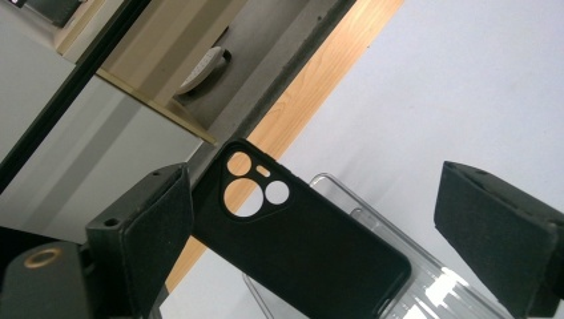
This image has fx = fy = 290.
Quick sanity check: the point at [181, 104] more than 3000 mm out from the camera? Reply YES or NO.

NO

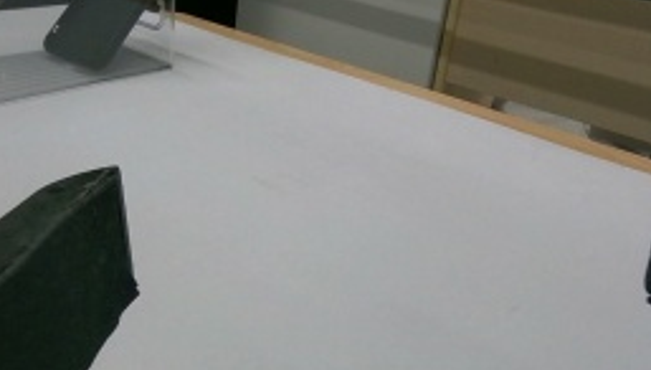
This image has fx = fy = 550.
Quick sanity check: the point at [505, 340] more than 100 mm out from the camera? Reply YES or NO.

YES

